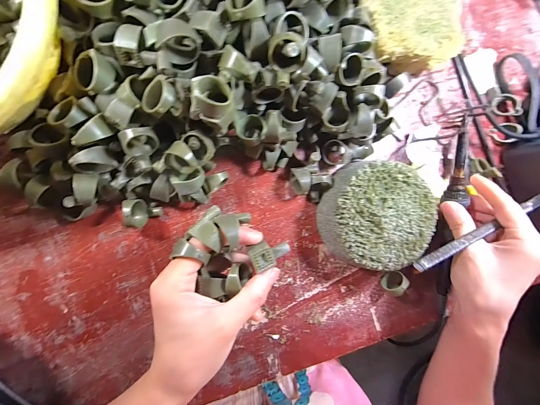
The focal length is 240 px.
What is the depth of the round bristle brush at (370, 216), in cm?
24.3
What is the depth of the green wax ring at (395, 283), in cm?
25.9
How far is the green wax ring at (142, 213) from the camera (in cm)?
21.4
